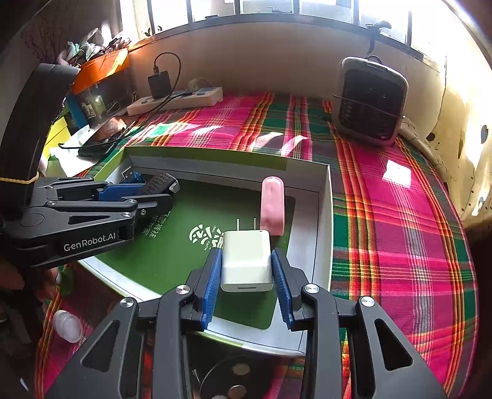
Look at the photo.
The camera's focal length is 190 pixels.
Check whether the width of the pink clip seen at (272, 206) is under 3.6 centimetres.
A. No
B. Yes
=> B
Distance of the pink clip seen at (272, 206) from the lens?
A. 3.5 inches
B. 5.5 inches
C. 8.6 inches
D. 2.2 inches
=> B
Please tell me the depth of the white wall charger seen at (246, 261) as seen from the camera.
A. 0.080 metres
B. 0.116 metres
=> B
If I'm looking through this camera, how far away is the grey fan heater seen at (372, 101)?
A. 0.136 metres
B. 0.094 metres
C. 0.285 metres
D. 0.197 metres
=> D
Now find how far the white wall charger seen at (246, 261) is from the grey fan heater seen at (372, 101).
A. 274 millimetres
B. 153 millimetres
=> A
